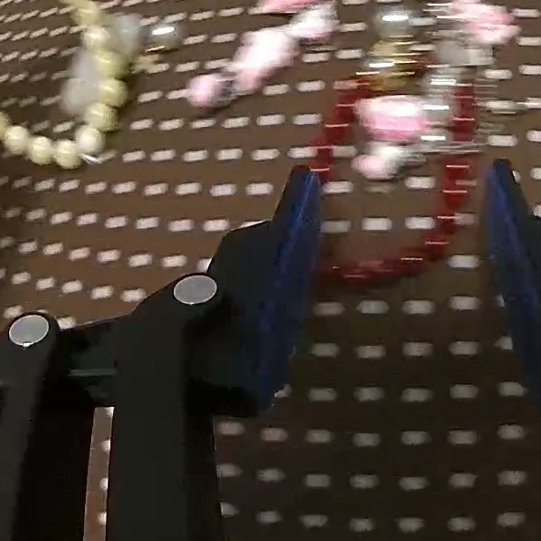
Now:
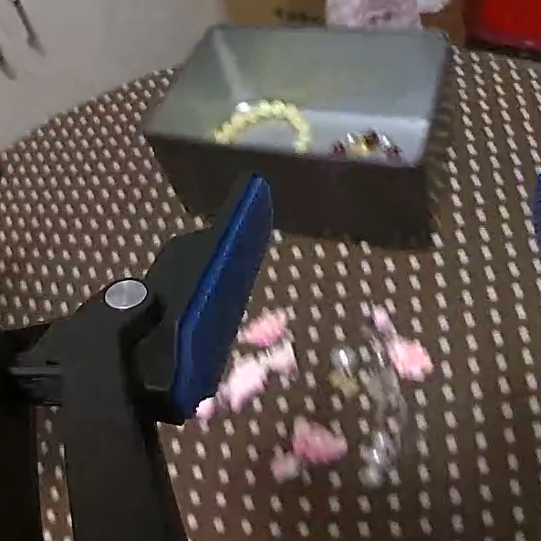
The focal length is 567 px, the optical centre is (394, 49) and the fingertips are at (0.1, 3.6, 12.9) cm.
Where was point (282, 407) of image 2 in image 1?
[312, 85]
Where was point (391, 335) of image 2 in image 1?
out of view
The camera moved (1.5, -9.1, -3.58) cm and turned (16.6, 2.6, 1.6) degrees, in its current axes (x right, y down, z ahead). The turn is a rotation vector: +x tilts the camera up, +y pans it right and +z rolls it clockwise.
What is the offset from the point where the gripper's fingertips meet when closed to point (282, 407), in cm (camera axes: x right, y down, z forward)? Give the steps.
Match in image 1: (312, 85)
Lens distortion: too large to triangulate
Depth by eye ≈ 20.9 cm
Right of the camera ≈ -4.9 cm
Down from the camera ≈ 15.7 cm
Offset = (right, down, depth) − fingertips = (-4.9, 15.7, 20.9) − (0.1, 3.6, 12.9) = (-5.0, 12.1, 8.0) cm
Between the fingers? no
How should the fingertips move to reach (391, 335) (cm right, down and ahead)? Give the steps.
Match in image 1: out of view, so can't triangulate
Depth by eye ≈ 22.9 cm
Right of the camera ≈ -0.1 cm
Down from the camera ≈ 12.7 cm
Offset = (right, down, depth) − fingertips = (-0.1, 12.7, 22.9) − (0.1, 3.6, 12.9) = (-0.2, 9.1, 10.0) cm
Between the fingers? no
